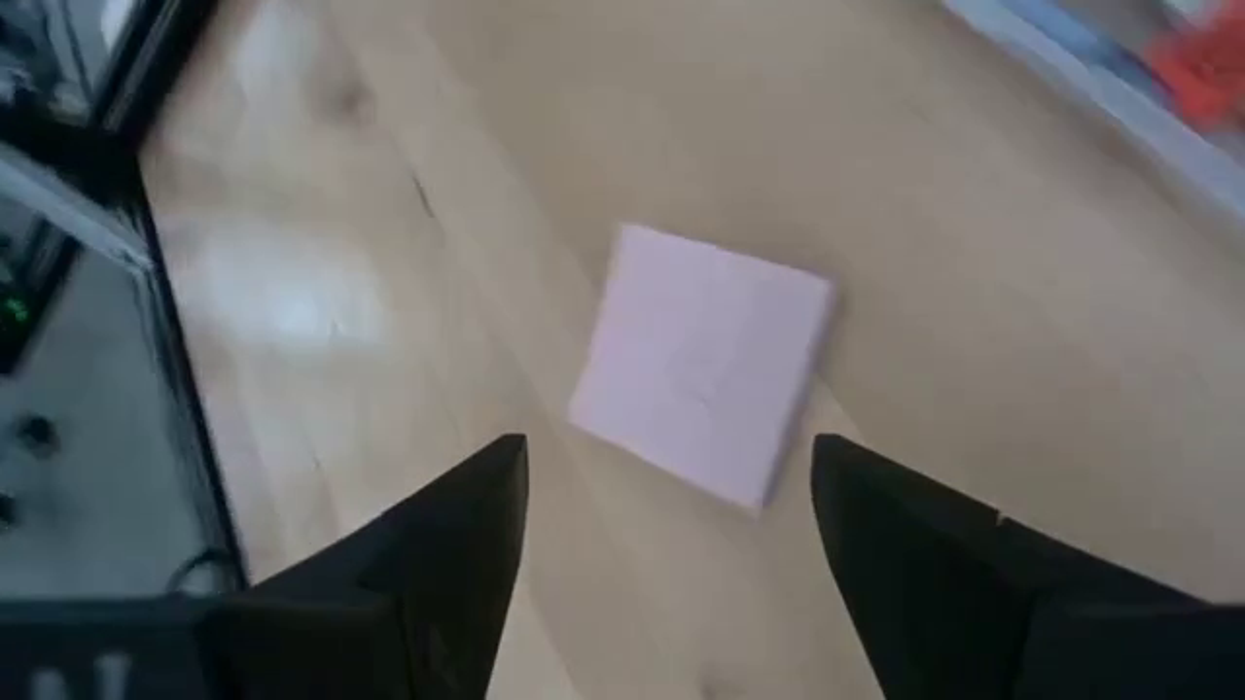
What's the camera depth reading for the notepad?
8.0 inches

how wide the notepad is?
3.1 inches

